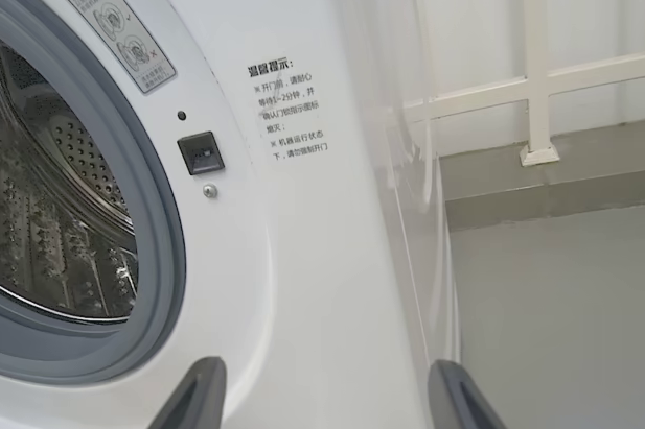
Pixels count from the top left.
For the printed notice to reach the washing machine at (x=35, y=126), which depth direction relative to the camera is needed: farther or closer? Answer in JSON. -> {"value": "farther"}
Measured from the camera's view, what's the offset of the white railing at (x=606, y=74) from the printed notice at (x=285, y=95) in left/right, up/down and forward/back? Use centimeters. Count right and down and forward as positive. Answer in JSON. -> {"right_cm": 52.8, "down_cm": -28.9, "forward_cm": 63.6}
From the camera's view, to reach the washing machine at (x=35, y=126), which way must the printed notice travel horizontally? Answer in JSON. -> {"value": "left"}
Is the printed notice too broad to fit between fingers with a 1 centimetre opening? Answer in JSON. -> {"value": true}
